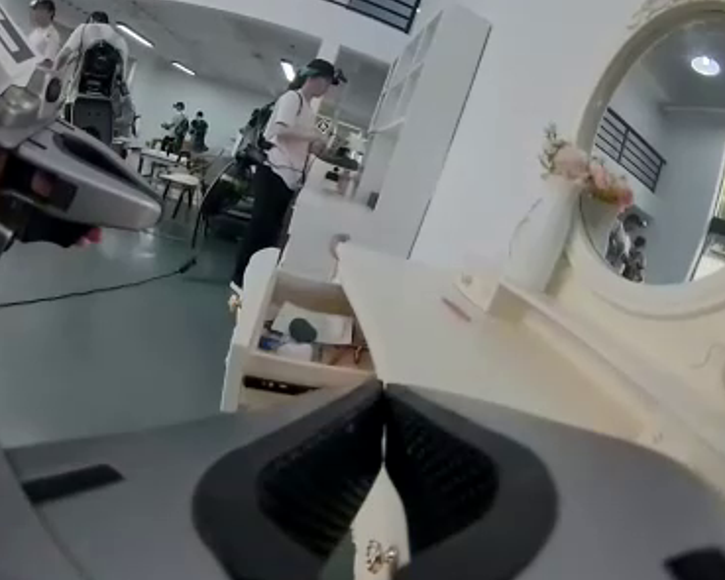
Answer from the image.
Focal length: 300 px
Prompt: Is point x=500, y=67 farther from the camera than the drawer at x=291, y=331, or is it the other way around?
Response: point x=500, y=67

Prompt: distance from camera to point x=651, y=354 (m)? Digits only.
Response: 0.348

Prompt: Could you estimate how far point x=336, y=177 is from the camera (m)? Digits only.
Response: 2.656

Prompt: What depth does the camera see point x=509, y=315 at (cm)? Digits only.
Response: 62.6

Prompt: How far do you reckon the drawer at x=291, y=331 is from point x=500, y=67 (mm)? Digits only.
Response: 1255

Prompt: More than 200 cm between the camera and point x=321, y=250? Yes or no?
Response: No.

